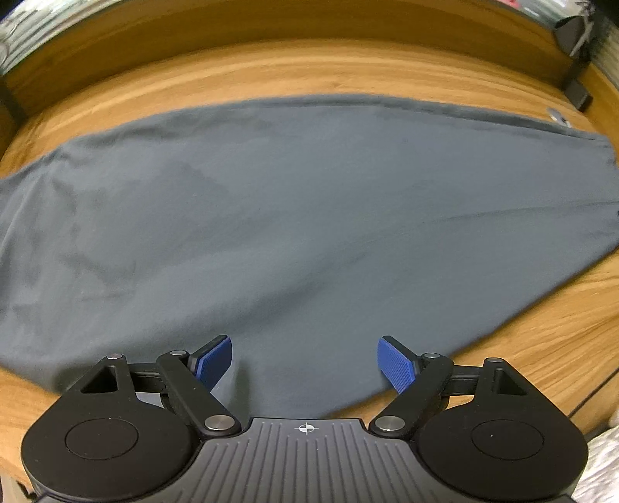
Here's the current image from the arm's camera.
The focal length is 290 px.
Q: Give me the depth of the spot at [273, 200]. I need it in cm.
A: 21.4
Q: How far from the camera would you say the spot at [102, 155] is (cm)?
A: 22.7
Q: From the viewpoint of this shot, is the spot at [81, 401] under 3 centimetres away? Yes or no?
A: no
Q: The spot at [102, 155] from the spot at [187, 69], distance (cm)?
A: 17.9
